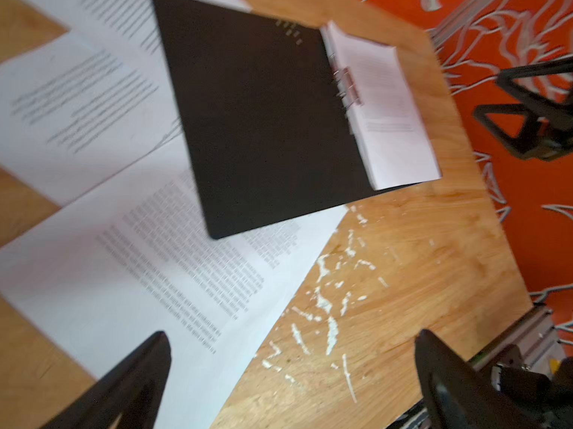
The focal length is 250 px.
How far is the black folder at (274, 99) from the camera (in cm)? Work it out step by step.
Physical span ≈ 30.2 cm
Edges: (251, 13), (306, 213)
Apparent span = sqrt((306 - 251)^2 + (213 - 13)^2) = 207 px
Depth = focal length * physical span / apparent span = 250 * 30.2 / 207 = 36.5 cm
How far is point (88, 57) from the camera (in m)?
0.26
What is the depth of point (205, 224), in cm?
26.6
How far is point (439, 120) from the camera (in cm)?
60.0
